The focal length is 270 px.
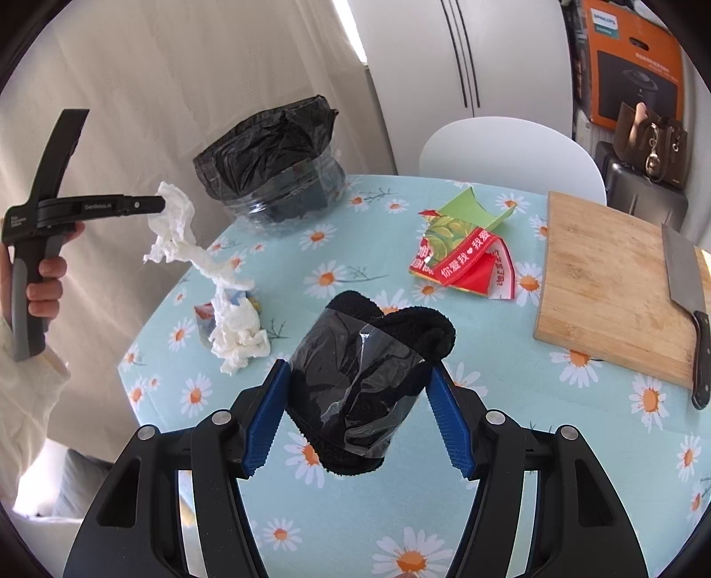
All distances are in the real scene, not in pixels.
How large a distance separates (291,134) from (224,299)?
0.226 meters

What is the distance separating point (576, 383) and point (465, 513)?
0.479 ft

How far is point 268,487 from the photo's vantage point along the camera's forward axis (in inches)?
7.90

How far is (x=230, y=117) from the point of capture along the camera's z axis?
2.082ft

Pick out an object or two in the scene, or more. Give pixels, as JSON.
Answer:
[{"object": "wooden cutting board", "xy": [609, 285]}]

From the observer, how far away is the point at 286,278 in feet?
1.225

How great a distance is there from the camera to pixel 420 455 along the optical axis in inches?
7.47

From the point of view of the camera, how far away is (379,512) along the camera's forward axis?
167mm

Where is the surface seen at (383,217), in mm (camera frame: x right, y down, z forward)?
(43, -117, 397)

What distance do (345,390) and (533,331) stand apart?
0.706 feet

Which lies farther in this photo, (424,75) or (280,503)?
(424,75)

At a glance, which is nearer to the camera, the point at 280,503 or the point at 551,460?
the point at 551,460

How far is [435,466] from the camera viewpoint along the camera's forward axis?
18.0 cm

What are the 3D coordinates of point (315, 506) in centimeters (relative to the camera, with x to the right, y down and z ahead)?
(-3.4, 18.0, 18.1)

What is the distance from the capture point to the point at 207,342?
1.094ft

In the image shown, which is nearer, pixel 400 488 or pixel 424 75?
pixel 400 488

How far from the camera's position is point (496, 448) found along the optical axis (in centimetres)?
5.9

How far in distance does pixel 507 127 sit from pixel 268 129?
0.434 m
